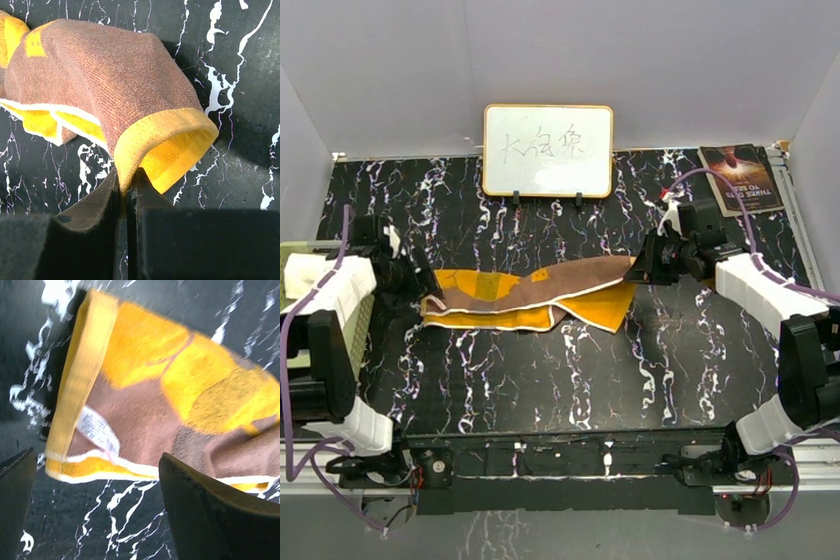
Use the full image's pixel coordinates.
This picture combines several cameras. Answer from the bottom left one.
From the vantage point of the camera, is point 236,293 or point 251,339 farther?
point 251,339

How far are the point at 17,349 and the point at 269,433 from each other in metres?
0.228

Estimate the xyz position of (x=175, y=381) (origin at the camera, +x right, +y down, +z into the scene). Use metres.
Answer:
(0.025, -0.028, 0.188)

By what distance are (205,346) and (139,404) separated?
2.32 inches

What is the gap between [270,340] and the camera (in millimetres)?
231

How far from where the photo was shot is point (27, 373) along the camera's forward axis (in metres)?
0.149

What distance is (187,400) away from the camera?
205mm

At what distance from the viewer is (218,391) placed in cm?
21.0

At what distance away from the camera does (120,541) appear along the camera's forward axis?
27.6 cm

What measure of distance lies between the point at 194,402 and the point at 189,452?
0.162ft

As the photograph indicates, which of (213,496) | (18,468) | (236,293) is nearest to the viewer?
(213,496)

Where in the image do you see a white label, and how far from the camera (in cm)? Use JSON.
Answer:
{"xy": [101, 431], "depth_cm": 17.3}

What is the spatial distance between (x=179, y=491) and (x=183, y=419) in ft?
0.364

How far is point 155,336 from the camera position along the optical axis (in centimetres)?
15.5

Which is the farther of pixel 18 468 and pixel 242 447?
pixel 242 447

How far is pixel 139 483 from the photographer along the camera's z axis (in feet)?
0.801

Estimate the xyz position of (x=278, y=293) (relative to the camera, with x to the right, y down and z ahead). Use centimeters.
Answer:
(10.4, -9.6, 21.1)

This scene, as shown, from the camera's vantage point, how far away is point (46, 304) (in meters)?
0.137
